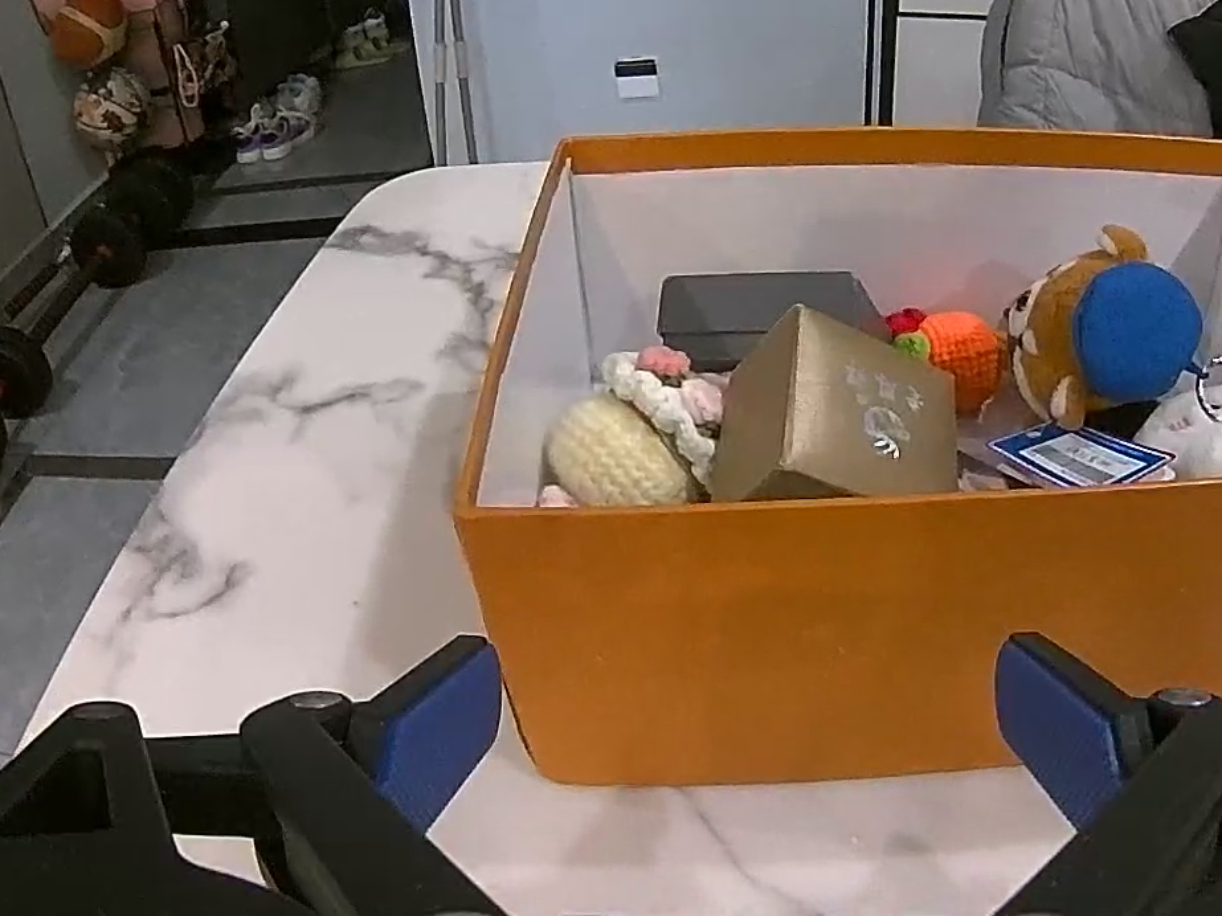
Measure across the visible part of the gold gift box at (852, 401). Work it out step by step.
Real size: about 6.7 cm
Endpoints: (725, 405), (953, 399)
Size in pixels = sqrt((953 - 725)^2 + (405 - 399)^2) = 228 px
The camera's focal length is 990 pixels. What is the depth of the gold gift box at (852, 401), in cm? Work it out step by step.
Depth = focal length * real size / size in pixels = 990 * 6.7 / 228 = 29.1 cm
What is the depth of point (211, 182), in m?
2.409
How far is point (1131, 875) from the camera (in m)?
0.067
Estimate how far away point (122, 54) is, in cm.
215.5
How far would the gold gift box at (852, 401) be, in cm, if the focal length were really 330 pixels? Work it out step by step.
Depth = focal length * real size / size in pixels = 330 * 6.7 / 228 = 9.7 cm
